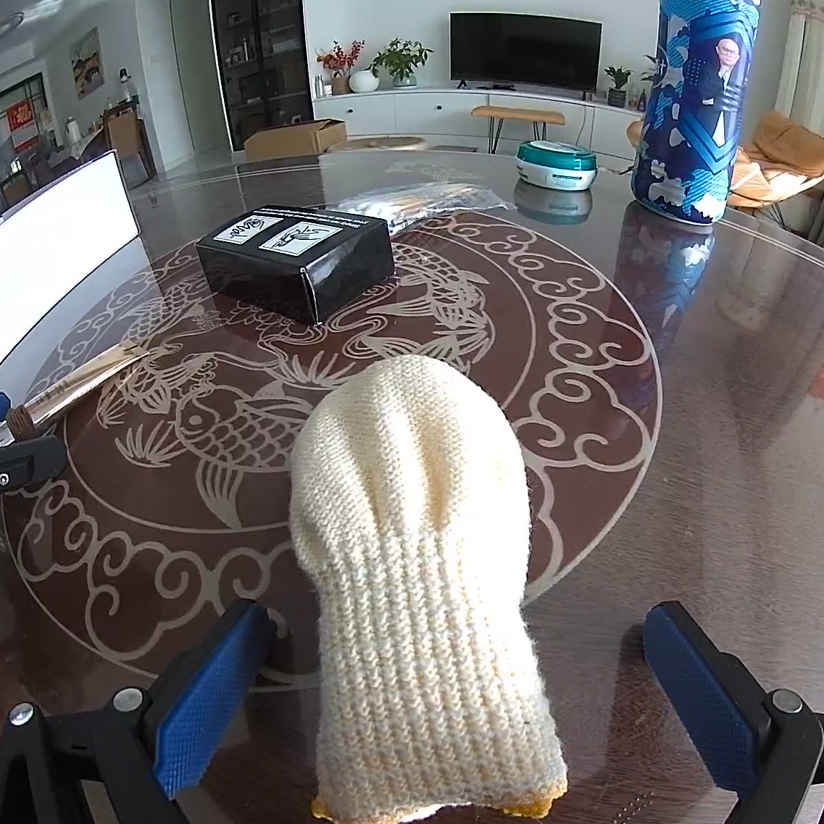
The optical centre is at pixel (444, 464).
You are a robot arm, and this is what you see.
how far is the knitted glove from the camera along each axis (x right, y down, z forward)? give three numbers in centimeters.
(-0.9, 0.8, 9.6)
